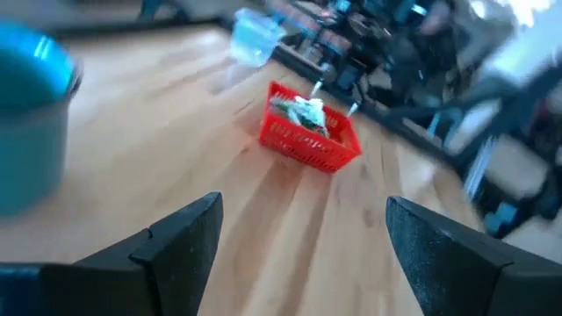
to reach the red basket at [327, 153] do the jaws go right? yes
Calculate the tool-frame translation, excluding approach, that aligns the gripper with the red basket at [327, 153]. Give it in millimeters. 51 mm right / 73 mm down.
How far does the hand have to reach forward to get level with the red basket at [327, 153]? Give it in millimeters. 289 mm forward.
